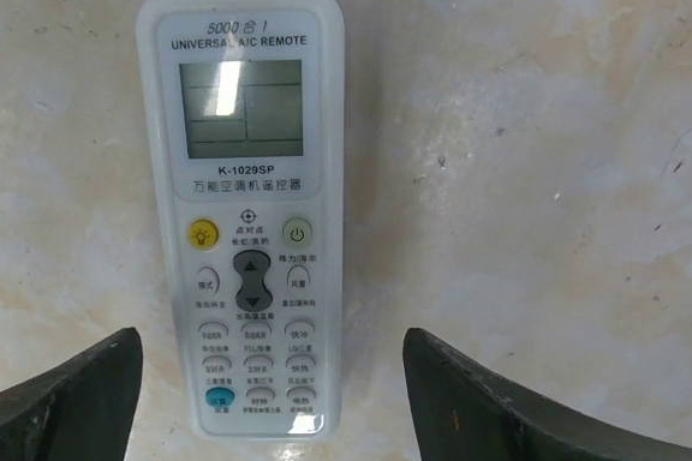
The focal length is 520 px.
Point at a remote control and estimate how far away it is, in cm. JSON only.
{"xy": [238, 43], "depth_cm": 12.0}
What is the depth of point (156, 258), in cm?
16.6
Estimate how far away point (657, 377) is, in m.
0.178
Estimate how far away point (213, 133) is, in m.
0.128
